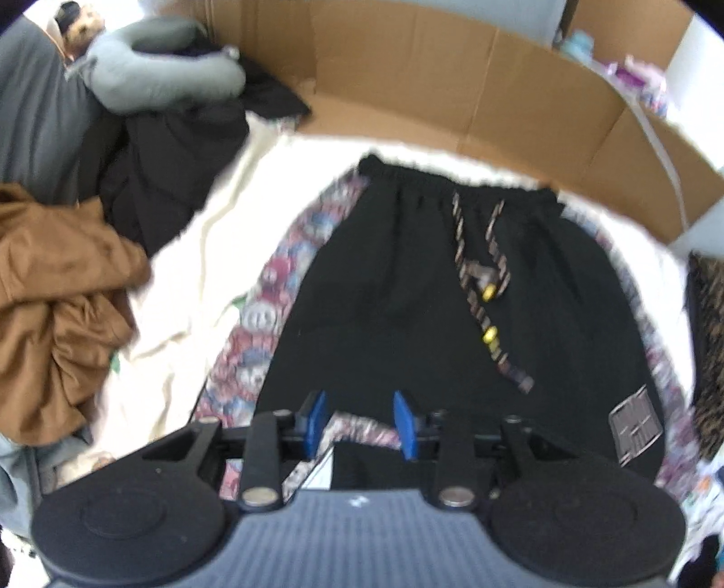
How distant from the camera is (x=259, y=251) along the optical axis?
34.9cm

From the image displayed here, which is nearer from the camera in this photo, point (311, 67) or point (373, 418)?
point (373, 418)

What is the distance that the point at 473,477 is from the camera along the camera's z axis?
62 millimetres

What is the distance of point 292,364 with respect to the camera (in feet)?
0.989

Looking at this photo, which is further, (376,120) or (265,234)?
(376,120)

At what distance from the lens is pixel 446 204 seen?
35.8 centimetres

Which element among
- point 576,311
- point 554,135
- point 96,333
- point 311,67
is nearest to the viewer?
point 96,333

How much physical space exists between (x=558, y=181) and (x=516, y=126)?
118 mm

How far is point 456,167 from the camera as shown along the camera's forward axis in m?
0.410

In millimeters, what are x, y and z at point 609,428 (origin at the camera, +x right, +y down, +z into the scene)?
(277, 132, 275)

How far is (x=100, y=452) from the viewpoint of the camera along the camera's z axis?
0.849ft

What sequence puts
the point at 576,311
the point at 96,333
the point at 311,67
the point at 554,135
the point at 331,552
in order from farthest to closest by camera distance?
the point at 311,67, the point at 554,135, the point at 576,311, the point at 96,333, the point at 331,552

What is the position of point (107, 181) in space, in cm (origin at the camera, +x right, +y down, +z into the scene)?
(-33.7, -17.1, 31.5)

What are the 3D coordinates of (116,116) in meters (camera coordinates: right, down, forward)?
(-0.347, -0.275, 0.308)

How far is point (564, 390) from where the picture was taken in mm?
289

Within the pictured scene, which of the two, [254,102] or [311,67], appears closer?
[254,102]

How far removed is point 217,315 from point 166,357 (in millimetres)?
74

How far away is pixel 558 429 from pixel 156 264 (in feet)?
1.549

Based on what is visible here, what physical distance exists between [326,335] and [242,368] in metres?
0.088

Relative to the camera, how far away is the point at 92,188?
298mm

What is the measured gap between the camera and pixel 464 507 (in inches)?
2.05

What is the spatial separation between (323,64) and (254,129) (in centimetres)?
27.2

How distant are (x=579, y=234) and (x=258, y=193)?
0.418 meters
